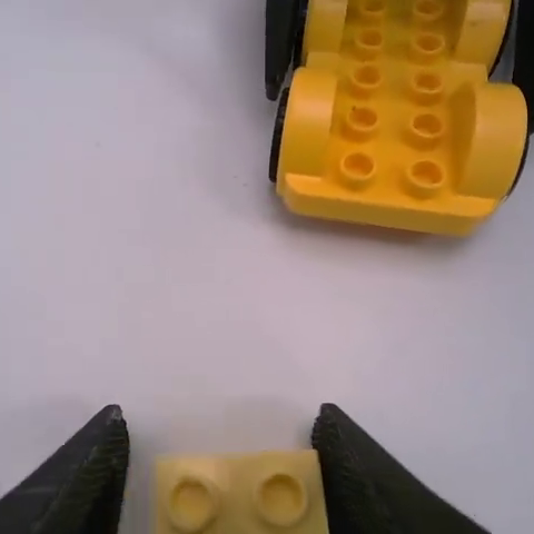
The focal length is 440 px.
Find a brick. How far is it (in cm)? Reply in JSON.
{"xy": [240, 494], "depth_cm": 8.0}
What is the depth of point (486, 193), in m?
0.103
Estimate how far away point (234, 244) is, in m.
0.127
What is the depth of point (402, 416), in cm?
10.3
